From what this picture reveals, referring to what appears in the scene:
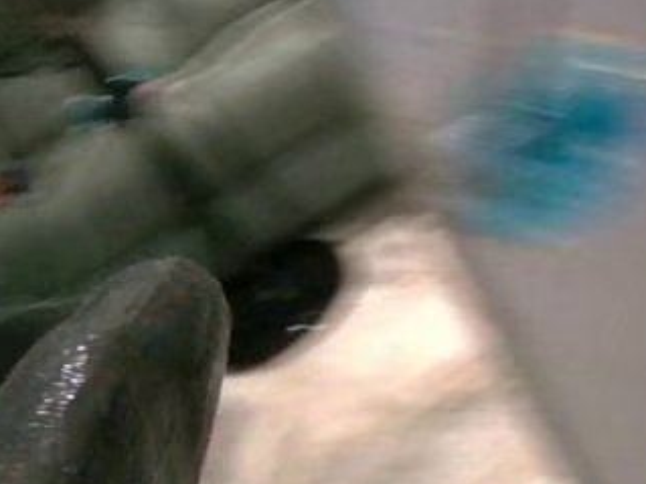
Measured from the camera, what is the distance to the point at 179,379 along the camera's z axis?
8.7 centimetres

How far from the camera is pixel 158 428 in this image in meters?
0.082

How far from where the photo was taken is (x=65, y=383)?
0.237 feet

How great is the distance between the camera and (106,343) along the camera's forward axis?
0.255 ft

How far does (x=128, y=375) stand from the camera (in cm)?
7.5

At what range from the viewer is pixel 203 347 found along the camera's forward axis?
0.093m

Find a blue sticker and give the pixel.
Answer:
[559, 136]

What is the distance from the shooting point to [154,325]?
84mm
